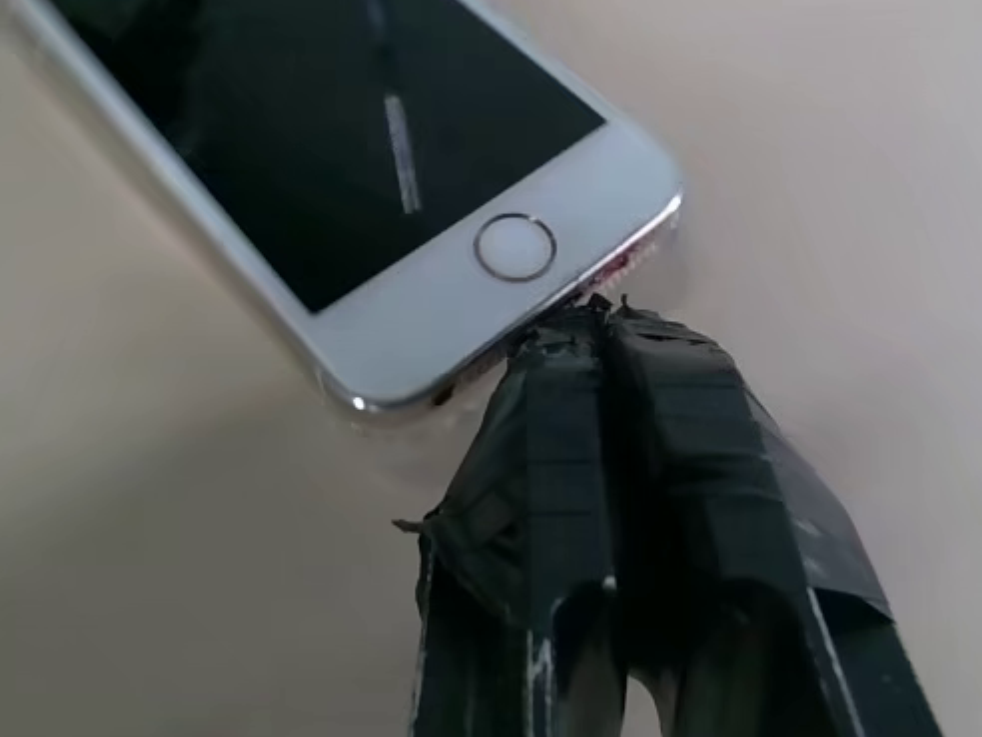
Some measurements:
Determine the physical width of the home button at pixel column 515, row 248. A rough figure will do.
1 cm.
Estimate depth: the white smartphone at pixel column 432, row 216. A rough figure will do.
11 cm.
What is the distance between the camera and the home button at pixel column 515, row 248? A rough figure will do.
10 cm.
